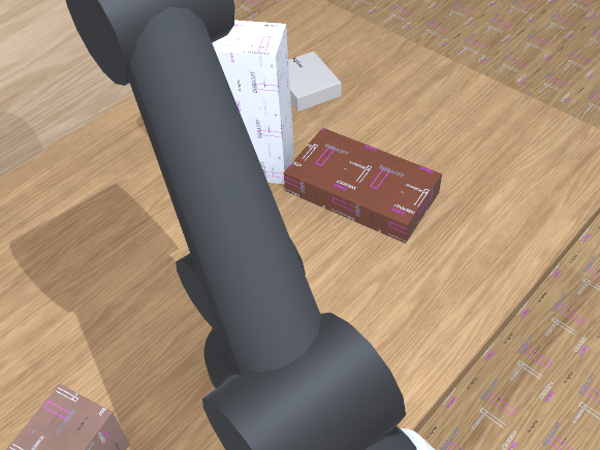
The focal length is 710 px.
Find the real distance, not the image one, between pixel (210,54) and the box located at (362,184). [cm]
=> 45.6
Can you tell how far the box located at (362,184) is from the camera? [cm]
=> 89.2
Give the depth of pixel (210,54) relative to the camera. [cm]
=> 46.1
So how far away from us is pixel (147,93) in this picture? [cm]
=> 44.9
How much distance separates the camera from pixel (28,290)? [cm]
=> 85.1
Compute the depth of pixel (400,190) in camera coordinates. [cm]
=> 88.3
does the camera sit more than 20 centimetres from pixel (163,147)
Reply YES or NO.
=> YES.
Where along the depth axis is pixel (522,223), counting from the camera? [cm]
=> 88.9
